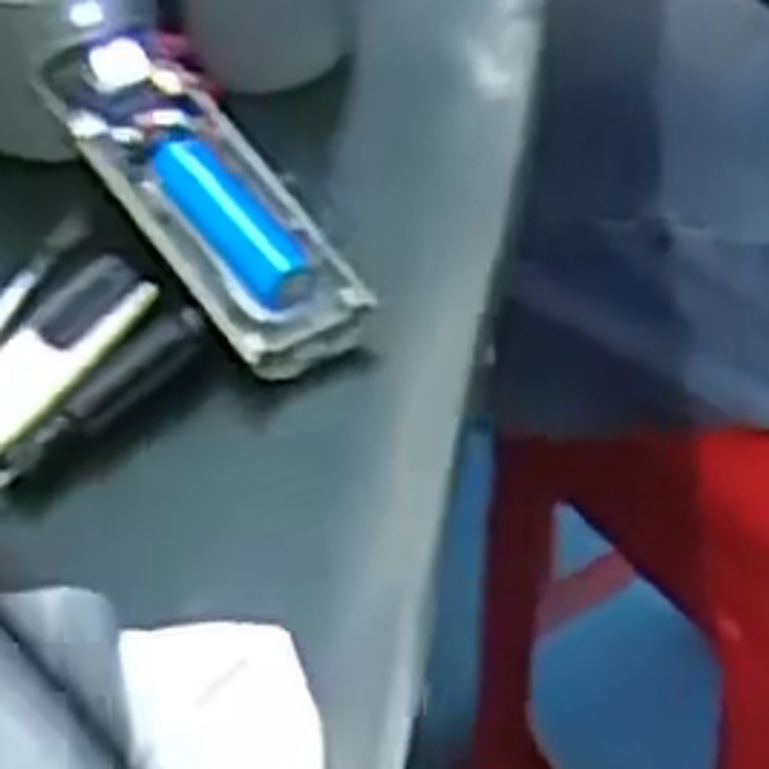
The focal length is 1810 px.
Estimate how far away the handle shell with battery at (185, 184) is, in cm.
44.0
